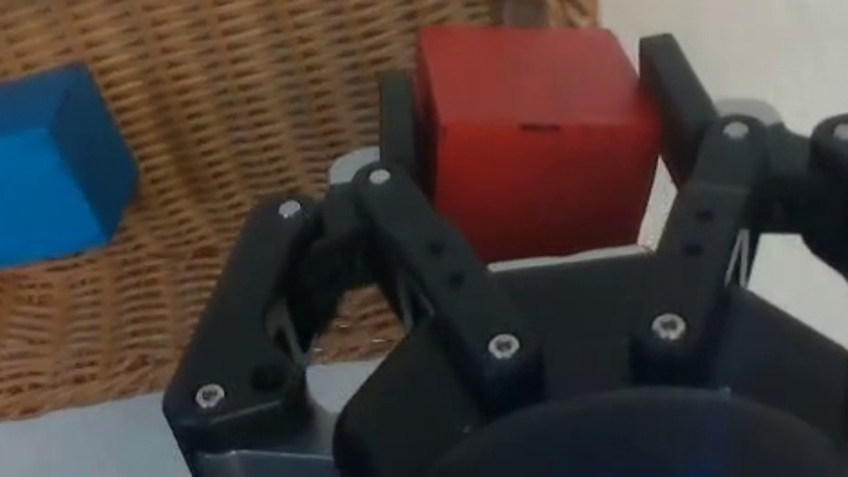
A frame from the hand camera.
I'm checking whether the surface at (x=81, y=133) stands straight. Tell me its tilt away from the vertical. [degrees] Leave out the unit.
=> 1
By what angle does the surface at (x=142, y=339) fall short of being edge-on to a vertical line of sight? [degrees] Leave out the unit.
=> 19
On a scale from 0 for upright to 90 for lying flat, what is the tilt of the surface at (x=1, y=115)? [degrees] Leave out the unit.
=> 2
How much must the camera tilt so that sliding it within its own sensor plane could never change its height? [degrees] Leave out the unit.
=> 36
